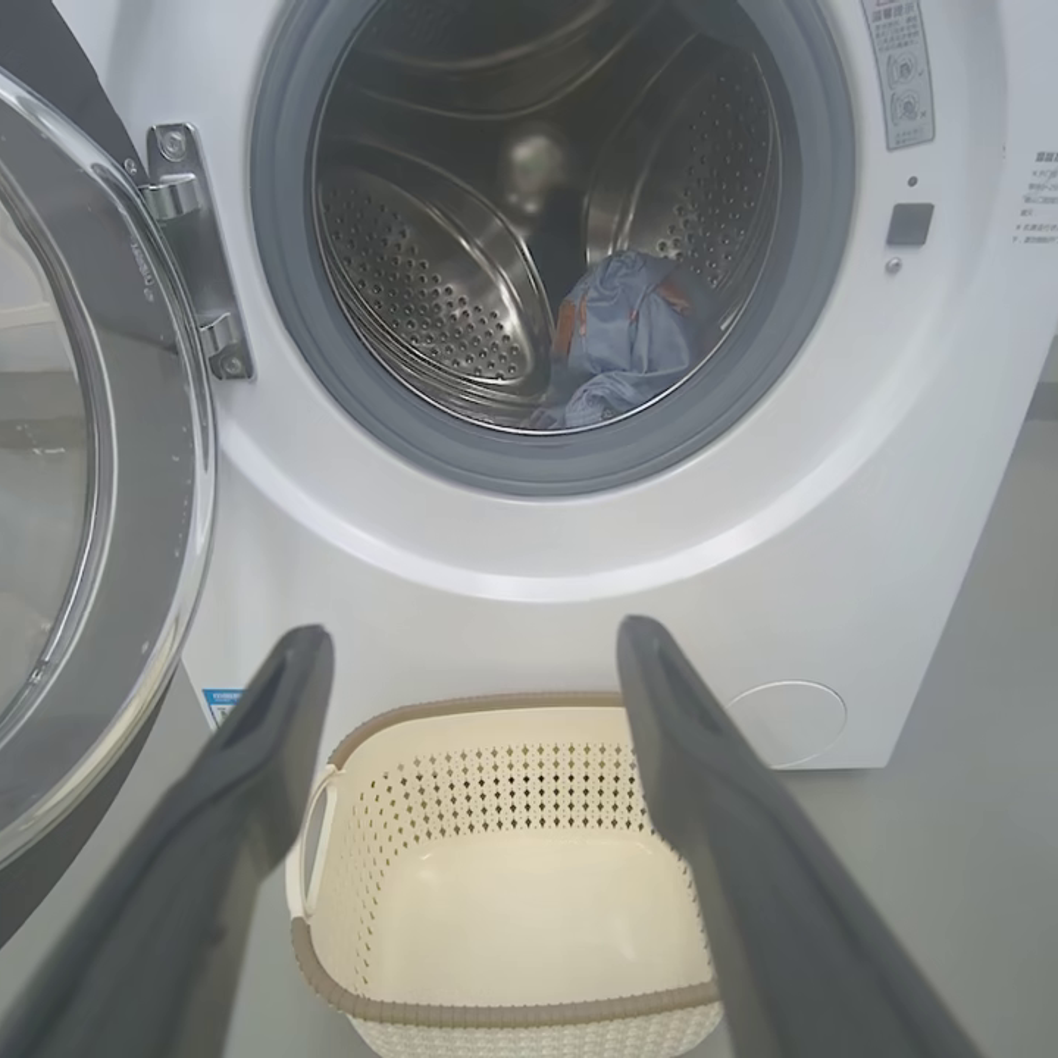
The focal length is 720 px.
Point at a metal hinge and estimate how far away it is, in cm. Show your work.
Pixel: (197, 249)
Edge pixels: (160, 125), (221, 378)
Apparent span = sqrt((221 - 160)**2 + (378 - 125)**2) = 260 px
Physical span ~ 13.4 cm
Distance = focal length * physical span / apparent span = 720 * 13.4 / 260 = 37.1 cm
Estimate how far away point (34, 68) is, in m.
0.265
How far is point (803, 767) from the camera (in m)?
0.586
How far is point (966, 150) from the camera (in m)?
0.352
